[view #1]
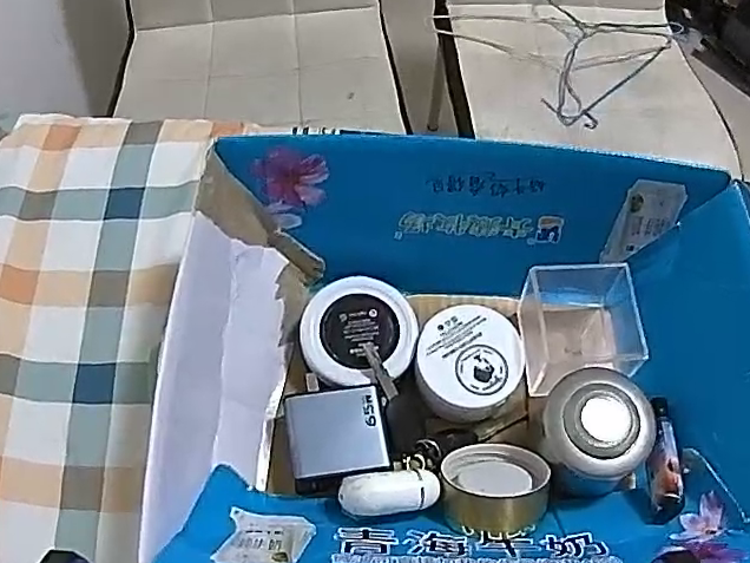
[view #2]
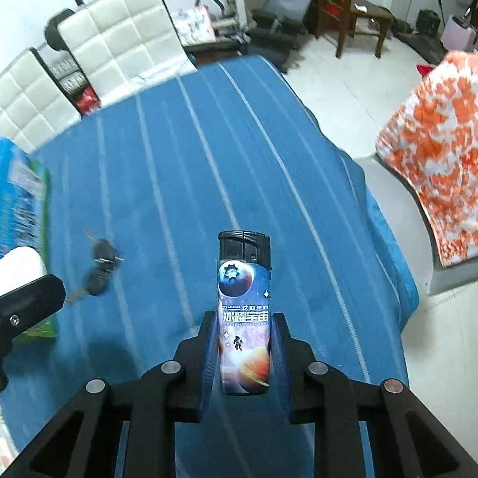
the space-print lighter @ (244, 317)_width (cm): 2.4
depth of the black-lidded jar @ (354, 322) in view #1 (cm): 44.2
